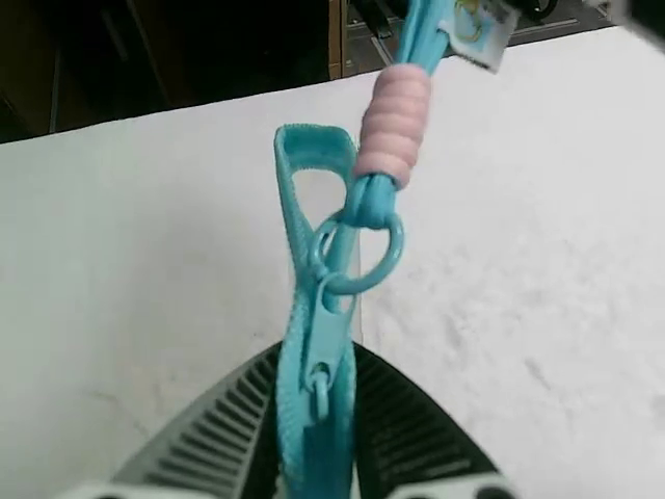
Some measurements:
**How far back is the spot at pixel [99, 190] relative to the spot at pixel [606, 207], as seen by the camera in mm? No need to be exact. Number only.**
70

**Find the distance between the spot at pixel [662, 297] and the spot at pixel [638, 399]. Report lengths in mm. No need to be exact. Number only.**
82

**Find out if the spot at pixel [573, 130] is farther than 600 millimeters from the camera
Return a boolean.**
false

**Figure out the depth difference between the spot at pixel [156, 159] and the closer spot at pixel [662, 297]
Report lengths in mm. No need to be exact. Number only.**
131

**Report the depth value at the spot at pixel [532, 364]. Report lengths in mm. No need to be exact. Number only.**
327

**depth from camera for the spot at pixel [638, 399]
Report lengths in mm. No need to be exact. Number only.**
307

